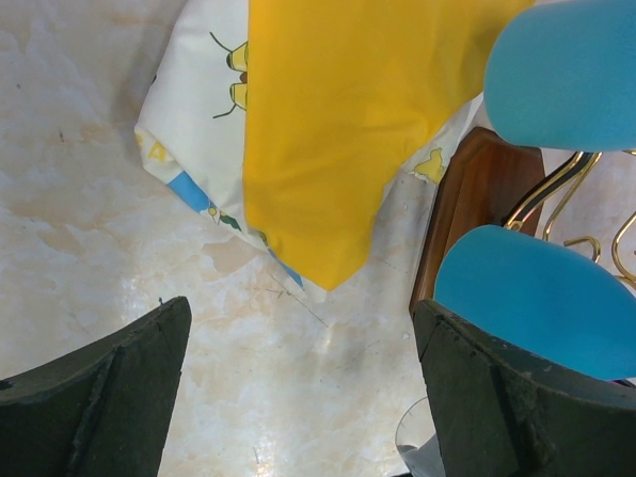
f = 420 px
Should the end effector go left or right so it's aligned with the yellow-and-white cloth at (337,140)? Answer in a sentence.
From the hand's current position, the yellow-and-white cloth at (337,140) is to the right.
Determine the axial distance between the fingertips and the yellow-and-white cloth at (337,140). (in centimeters) Answer in a sentence.
The gripper's remaining advance to be level with the yellow-and-white cloth at (337,140) is 16.8 cm.
